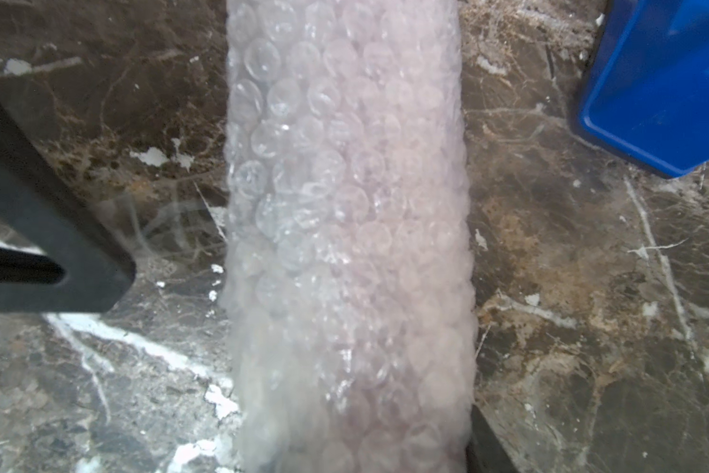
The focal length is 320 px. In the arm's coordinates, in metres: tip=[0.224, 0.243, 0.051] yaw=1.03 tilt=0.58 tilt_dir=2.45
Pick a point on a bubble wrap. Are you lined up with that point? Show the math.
Bubble wrap: at (348, 8)
Where the gripper would land: (378, 378)
Gap right in the picture ~ -0.014 m
Gap up in the picture ~ 0.103 m
Picture right, in the arm's axes = (cos(yaw), sin(yaw)) = (cos(1.03), sin(1.03)) = (0.515, 0.857)
Picture up, in the arm's axes = (-sin(yaw), cos(yaw)) = (-0.857, 0.515)
Move = gap right * picture right + gap up * picture up = -0.014 * (0.515, 0.857) + 0.103 * (-0.857, 0.515) = (-0.095, 0.041) m
Target = tip + move = (0.224, 0.243) + (-0.095, 0.041) = (0.129, 0.284) m
Length of the move = sqrt((-0.095)**2 + 0.041**2) = 0.103 m
Lined up (within 0.02 m)? 0.103 >= 0.02, so no
